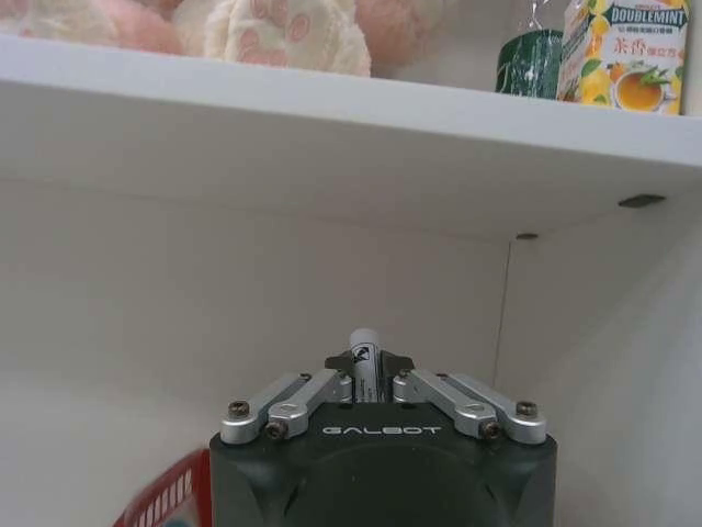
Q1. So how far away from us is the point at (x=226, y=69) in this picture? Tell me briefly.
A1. Around 158 millimetres.

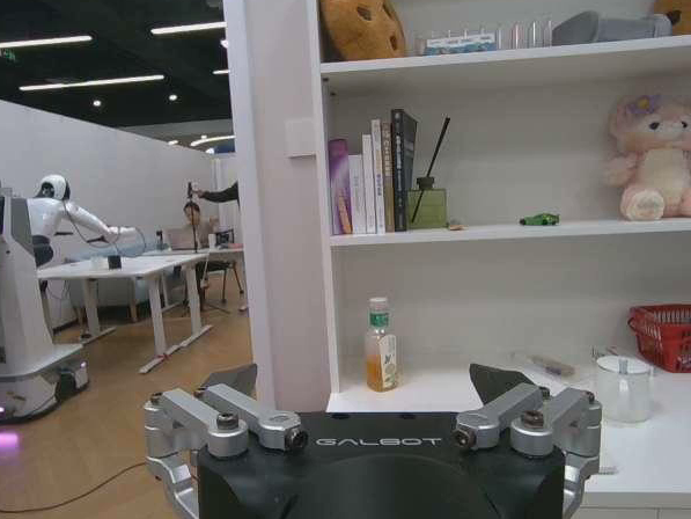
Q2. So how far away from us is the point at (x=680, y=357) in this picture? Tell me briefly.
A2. Around 996 millimetres.

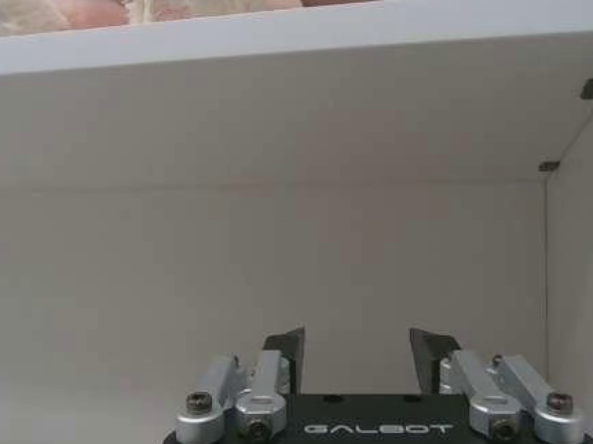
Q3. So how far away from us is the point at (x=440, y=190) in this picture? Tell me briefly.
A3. Around 408 millimetres.

